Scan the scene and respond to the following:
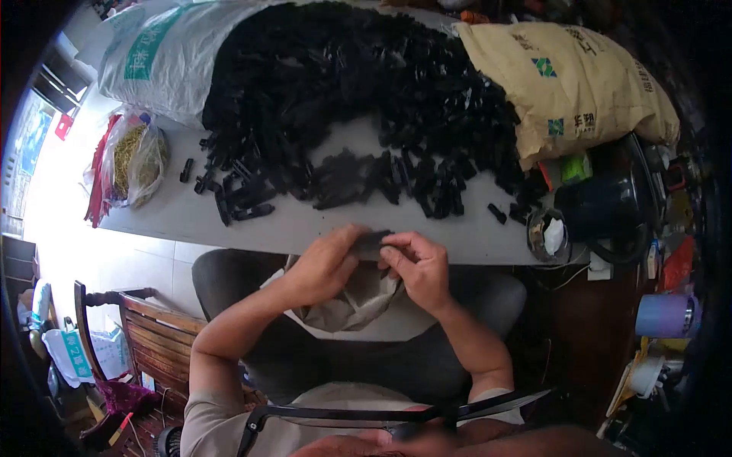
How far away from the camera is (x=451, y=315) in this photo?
0.330 metres

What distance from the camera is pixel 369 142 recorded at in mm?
388

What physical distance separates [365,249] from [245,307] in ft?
0.642

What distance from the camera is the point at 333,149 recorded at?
1.263 ft

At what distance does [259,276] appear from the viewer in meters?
0.458

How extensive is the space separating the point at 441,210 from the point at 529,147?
0.252 meters

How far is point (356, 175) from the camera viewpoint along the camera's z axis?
0.385 metres

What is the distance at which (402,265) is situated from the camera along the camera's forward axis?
0.309m

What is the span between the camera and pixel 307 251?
31.1 cm

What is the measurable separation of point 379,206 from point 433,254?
0.130 meters

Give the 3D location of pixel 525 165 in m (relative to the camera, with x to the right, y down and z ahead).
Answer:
(0.347, -0.139, 0.394)

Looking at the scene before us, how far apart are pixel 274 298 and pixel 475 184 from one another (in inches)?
15.86

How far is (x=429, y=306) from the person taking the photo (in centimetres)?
31.6

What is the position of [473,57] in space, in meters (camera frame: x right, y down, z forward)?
(0.253, -0.393, 0.374)

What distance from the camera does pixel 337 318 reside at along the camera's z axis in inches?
19.99

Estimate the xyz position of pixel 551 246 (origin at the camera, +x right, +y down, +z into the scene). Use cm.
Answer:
(39.4, 3.3, 36.6)

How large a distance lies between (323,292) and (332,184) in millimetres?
179

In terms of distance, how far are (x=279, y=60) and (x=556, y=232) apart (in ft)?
2.088
